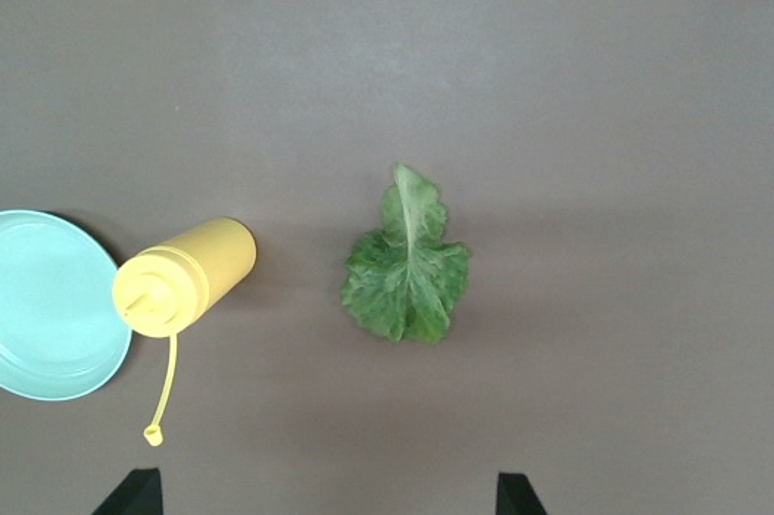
Operator: Seen from the camera, which direction should I sweep my arm to get from the lettuce leaf over to the yellow squeeze bottle at (x=168, y=284): left or right?
Robot: left
Operator: Taking rightward in the camera view as positive, is the sideways position of the lettuce leaf minus that of the gripper positive or negative?
Robot: positive
Operator: Scanning the photo from its left edge to its right, does the centre come after or before the yellow squeeze bottle at (x=168, y=284)?
Robot: after
